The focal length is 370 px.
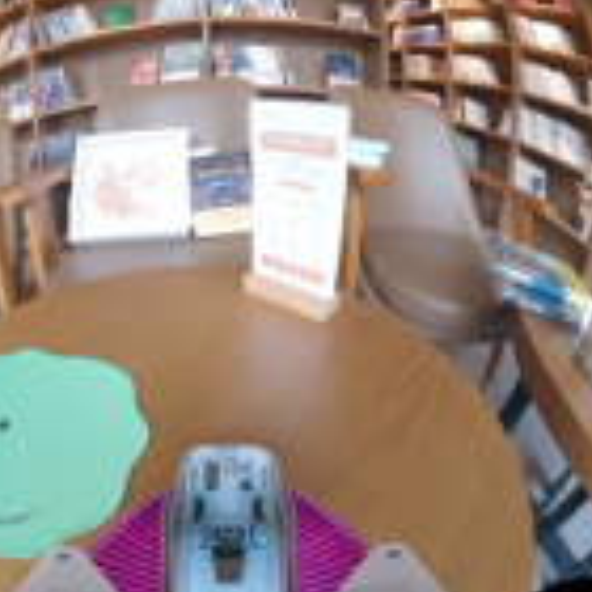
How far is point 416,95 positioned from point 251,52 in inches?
86.67

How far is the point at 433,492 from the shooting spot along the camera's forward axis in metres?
0.224

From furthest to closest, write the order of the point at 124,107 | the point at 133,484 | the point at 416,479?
the point at 124,107
the point at 416,479
the point at 133,484

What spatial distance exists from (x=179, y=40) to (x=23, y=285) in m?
1.607

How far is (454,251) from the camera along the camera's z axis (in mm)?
917

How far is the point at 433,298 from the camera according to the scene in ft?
2.236

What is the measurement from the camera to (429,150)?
102.5 centimetres

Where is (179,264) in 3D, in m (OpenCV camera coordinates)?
(-0.226, -0.067, 0.707)

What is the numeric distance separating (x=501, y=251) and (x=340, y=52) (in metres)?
1.830

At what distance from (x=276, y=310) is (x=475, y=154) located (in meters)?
2.967

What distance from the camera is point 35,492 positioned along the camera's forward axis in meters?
0.181

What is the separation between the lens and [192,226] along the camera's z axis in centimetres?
85.5

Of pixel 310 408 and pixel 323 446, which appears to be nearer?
pixel 323 446

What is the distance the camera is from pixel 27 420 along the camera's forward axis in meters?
0.232

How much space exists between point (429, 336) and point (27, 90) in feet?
6.839

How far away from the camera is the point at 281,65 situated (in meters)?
1.579

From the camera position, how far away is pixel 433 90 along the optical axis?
2.945m

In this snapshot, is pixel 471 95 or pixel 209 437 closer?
pixel 209 437

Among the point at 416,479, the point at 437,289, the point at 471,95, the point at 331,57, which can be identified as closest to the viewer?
the point at 416,479

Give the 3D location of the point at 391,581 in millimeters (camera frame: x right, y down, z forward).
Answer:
(30, 75, 77)

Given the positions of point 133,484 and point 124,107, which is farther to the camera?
point 124,107

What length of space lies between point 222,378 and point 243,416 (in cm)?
4.7

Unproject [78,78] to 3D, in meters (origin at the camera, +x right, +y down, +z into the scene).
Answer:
(-1.106, -1.288, 1.518)
